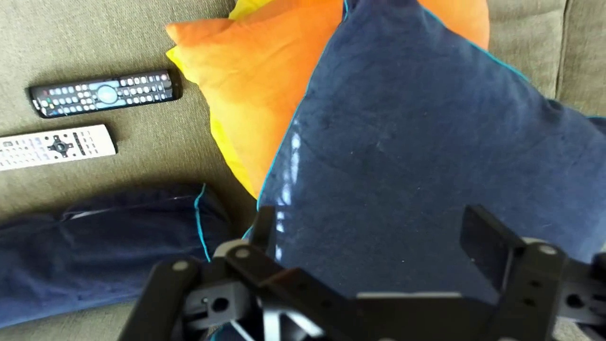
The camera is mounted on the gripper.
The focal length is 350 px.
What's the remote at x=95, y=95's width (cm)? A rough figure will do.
4 centimetres, roughly.
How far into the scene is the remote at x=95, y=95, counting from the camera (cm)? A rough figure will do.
I'd say 51 centimetres.
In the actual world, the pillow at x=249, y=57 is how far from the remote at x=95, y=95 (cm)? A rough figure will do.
I'd say 27 centimetres.
